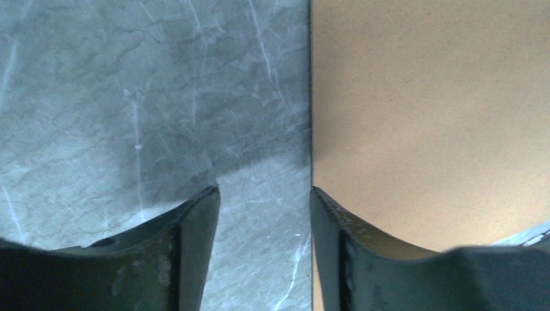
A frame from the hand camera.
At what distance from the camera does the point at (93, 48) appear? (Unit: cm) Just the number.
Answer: 10.2
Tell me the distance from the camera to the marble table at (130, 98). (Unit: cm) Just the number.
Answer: 11.5
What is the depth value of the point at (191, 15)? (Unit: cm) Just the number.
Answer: 10.7
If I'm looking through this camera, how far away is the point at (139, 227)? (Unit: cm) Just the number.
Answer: 8.9
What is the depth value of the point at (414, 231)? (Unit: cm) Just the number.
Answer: 24.0
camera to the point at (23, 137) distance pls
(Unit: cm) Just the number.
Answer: 10.9
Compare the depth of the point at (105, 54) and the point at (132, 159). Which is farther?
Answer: point at (132, 159)
